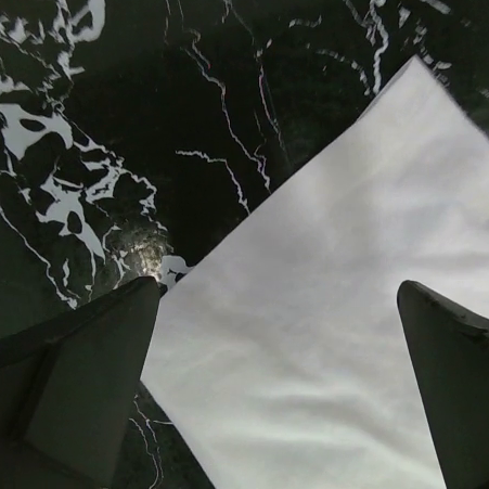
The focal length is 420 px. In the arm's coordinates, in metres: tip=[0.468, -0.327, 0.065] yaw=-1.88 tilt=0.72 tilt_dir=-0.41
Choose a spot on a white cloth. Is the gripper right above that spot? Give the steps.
White cloth: at (278, 369)
Going straight down, the gripper lands at: (270, 262)
Offset right in the picture ≈ 0.005 m
Offset up in the picture ≈ -0.052 m
Picture right, in the arm's axes = (cos(yaw), sin(yaw)) = (cos(-1.88), sin(-1.88)) = (-0.304, -0.953)
Picture up, in the arm's axes = (-sin(yaw), cos(yaw)) = (0.953, -0.304)
Move = offset right * picture right + offset up * picture up = 0.005 * (-0.304, -0.953) + (-0.052) * (0.953, -0.304) = (-0.051, 0.011) m
Target = tip + move = (0.468, -0.327) + (-0.051, 0.011) = (0.417, -0.316) m
Length of the move = sqrt((-0.051)^2 + 0.011^2) = 0.052 m
Lined up (within 0.02 m)? 0.052 >= 0.02, so no
